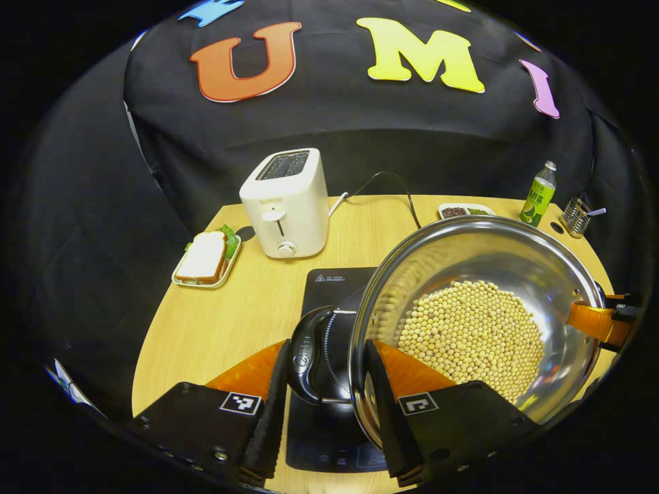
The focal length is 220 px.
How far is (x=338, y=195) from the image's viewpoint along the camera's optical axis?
62.2cm

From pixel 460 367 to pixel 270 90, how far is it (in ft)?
2.198

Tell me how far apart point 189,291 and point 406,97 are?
70.0 cm

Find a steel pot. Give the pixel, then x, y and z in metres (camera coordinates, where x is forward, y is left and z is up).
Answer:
(475,322), at (0.169, -0.142, -0.084)

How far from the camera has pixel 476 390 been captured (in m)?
0.057

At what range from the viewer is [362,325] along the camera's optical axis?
132 millimetres

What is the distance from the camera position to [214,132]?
0.462 m

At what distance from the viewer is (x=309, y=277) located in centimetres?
31.2

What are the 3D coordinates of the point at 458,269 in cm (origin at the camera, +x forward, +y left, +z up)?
(20.1, -13.5, -2.7)

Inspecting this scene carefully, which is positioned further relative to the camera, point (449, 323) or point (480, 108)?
point (480, 108)

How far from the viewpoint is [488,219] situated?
168mm

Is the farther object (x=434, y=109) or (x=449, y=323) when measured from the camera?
(x=434, y=109)

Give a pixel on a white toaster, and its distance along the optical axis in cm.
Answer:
(286,202), 31.0 cm

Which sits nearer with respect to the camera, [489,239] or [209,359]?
[489,239]

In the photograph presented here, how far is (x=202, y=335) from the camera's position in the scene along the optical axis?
28.9 cm

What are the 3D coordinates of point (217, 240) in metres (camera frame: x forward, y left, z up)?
(0.405, 0.228, 0.016)

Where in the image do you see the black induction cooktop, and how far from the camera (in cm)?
(327, 285), 29.9 cm

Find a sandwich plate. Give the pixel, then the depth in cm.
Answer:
(206, 257), 37.4 cm

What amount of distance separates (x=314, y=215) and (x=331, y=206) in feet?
0.642

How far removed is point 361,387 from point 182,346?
0.328m

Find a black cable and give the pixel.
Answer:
[411, 204]

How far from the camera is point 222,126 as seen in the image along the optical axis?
454 millimetres
